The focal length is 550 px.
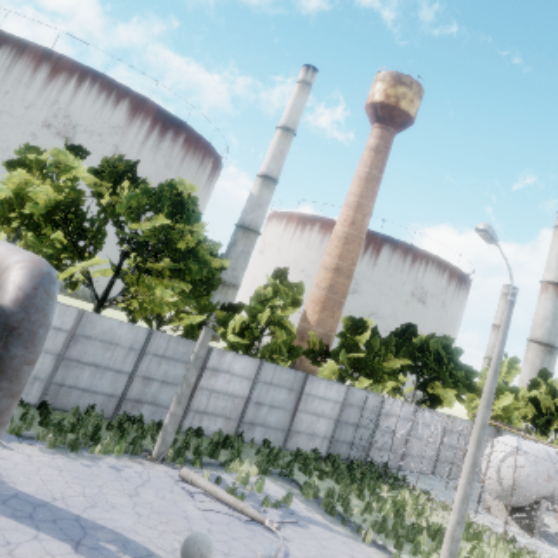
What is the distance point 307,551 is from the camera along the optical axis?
17000 mm

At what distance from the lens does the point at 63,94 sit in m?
79.2

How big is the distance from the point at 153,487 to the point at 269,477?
639cm

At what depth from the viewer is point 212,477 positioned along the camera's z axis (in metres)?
21.0

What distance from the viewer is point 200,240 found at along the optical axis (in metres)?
24.7

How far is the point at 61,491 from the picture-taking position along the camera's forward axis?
16.0 m

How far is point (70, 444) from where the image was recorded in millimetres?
19380

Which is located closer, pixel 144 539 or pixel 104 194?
pixel 144 539

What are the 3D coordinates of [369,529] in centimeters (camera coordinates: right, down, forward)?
(315, 796, 1938)

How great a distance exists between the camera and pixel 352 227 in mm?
71332

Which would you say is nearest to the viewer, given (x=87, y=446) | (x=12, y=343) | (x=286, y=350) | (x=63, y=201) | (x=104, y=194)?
(x=12, y=343)

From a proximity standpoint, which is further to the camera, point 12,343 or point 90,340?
point 90,340

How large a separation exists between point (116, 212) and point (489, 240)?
46.9 feet

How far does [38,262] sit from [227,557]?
10.9 meters

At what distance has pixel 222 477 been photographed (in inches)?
837

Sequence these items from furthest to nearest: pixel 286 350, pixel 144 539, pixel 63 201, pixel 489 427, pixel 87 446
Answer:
pixel 489 427 > pixel 286 350 > pixel 63 201 > pixel 87 446 > pixel 144 539

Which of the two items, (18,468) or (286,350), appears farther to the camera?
(286,350)

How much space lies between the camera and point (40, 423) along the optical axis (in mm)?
20670

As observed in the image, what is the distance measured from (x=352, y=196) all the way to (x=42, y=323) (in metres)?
68.0

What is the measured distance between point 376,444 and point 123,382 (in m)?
15.3

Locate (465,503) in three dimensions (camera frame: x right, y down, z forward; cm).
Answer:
(550, 634, 1664)

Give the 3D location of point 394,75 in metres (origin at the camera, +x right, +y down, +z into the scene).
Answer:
(15.96, -28.10, 71.48)

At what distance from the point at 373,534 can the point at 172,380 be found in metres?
10.4
